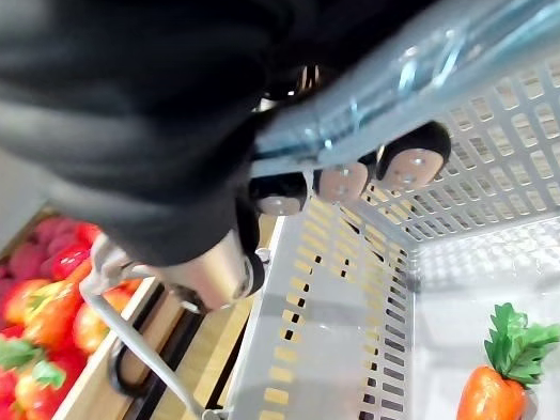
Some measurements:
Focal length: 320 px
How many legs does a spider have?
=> Eight
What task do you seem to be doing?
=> Moving produce into a basket
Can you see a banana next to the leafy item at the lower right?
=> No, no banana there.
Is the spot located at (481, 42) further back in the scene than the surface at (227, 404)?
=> no
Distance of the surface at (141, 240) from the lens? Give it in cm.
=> 7.0
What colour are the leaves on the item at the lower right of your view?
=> The leaves are green.
